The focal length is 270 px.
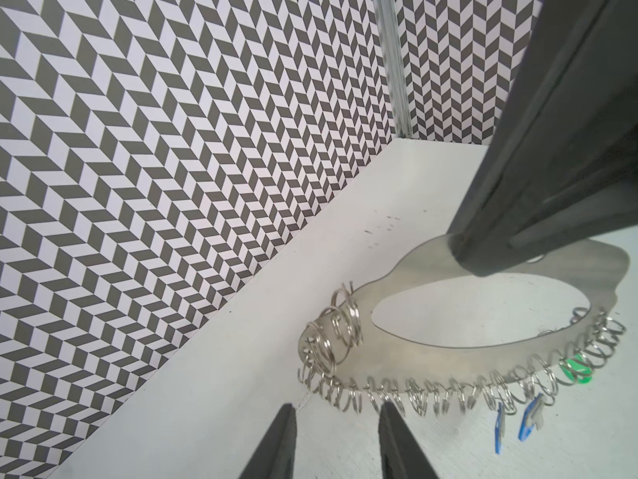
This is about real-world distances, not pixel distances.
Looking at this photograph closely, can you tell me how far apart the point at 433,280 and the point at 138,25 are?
44.1 centimetres

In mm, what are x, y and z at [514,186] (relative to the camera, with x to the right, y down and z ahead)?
(58, -15, 80)

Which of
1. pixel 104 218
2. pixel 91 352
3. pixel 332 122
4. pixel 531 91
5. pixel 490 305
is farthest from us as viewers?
pixel 332 122

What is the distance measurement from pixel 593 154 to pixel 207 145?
17.83 inches

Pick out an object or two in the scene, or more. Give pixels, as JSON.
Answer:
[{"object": "key ring", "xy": [415, 361]}]

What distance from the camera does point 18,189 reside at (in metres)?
0.322

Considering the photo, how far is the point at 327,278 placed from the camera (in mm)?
482

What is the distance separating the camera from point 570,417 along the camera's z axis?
0.243 m

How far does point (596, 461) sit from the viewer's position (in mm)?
217

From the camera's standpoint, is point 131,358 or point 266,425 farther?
point 131,358

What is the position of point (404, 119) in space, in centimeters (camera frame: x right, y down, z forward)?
(22.1, -28.3, 69.3)

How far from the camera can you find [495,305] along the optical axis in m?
0.340

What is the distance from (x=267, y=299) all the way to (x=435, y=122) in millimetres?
556

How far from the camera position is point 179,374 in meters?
0.464

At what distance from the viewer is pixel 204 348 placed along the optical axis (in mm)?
481

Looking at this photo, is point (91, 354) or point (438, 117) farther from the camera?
point (438, 117)

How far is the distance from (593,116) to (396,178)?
553 millimetres

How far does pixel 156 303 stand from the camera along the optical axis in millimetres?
453
